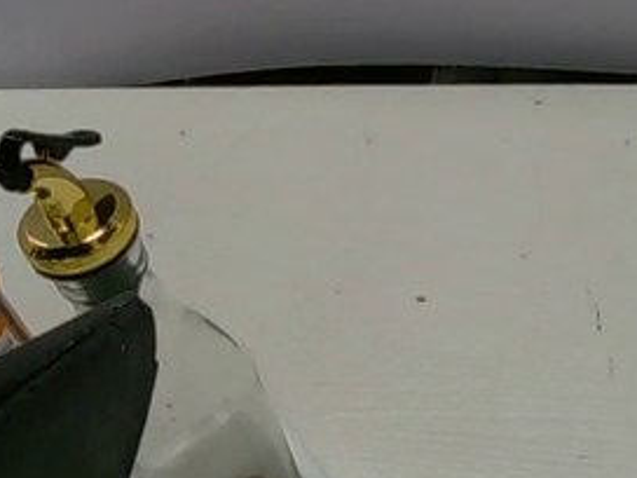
Taking depth into account, what's the distance between the surface at [251, 127] and the surface at [581, 202]? Tell me briefly.
Answer:
The surface at [251, 127] and the surface at [581, 202] sit about 26.9 cm from each other.
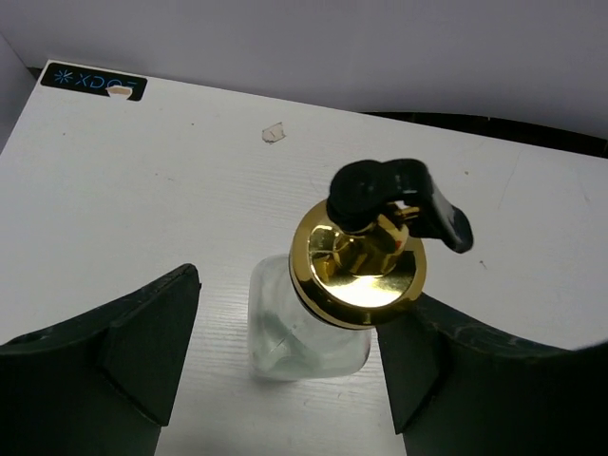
Taking depth into account, what's the distance between the surface at [381, 216] and the surface at [335, 92]? Tell me briefly.
Answer:
The surface at [381, 216] and the surface at [335, 92] sit about 40.8 cm from each other.
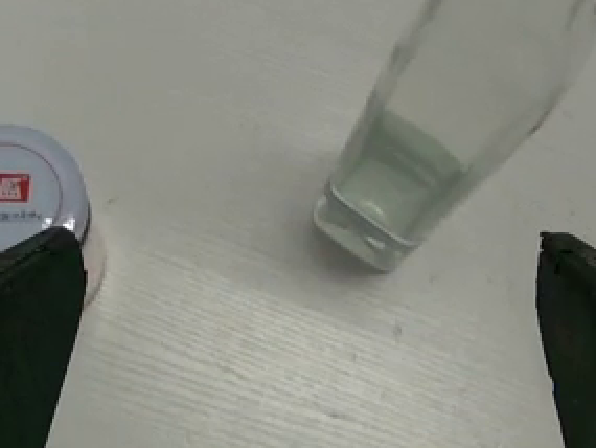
Taking depth into account, what's the distance between the surface at [26, 7] and the surface at [576, 17]? Tell me briefly.
Answer:
The surface at [26, 7] and the surface at [576, 17] sit about 31.0 cm from each other.
